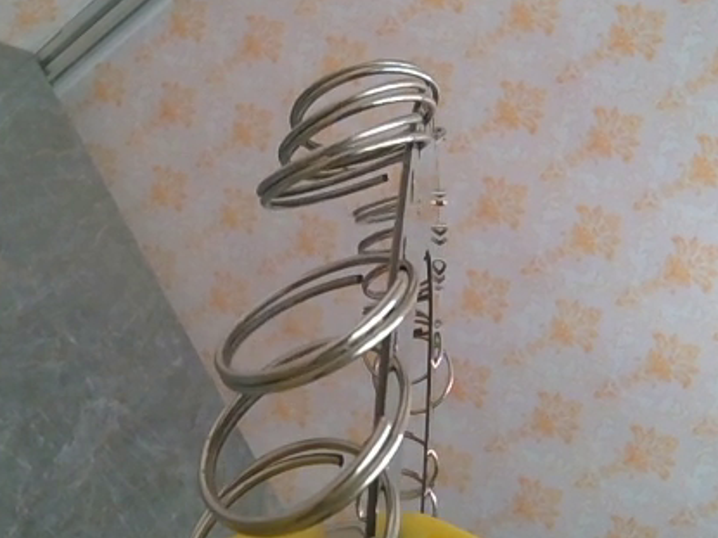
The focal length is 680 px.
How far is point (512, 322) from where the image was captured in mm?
689

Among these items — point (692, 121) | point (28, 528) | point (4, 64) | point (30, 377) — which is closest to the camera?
point (28, 528)

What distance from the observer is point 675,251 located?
644 mm

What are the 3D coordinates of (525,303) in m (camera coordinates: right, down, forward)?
(0.166, 0.035, 0.685)

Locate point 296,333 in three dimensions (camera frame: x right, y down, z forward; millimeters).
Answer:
(-69, 71, 750)

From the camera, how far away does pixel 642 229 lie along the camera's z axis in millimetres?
650

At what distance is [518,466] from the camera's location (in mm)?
696

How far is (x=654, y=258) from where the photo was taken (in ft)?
2.129

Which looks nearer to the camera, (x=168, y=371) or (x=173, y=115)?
(x=168, y=371)

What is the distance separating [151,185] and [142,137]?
0.187ft

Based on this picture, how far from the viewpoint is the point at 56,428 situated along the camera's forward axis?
1.612 ft

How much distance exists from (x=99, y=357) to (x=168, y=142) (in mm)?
300

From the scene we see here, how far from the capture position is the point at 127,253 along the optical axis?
699mm

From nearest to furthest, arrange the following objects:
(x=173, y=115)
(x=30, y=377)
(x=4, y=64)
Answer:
1. (x=30, y=377)
2. (x=4, y=64)
3. (x=173, y=115)

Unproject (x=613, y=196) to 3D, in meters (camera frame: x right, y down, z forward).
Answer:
(0.242, -0.069, 0.656)

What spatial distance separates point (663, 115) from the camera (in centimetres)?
63.9

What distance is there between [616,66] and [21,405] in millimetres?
587

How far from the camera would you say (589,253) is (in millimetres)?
665

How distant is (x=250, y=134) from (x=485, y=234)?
0.278m

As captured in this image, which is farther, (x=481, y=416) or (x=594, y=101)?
(x=481, y=416)

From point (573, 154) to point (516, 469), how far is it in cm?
32.1

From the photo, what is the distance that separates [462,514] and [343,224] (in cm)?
33.3

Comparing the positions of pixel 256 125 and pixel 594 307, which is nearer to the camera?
pixel 594 307
